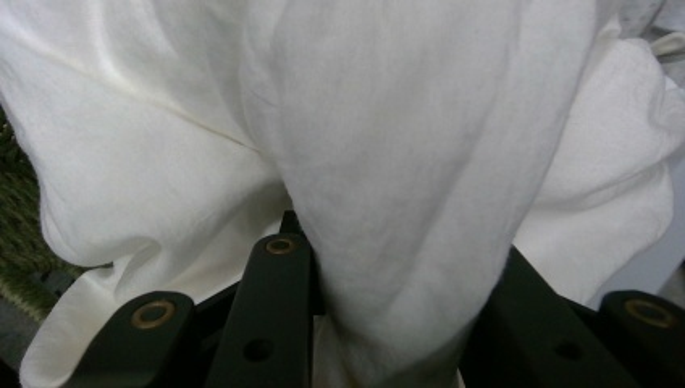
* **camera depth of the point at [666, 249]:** 10.0 inches
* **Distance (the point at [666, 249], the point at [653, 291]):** 1.3 inches
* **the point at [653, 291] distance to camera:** 10.0 inches
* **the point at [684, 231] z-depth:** 9.9 inches
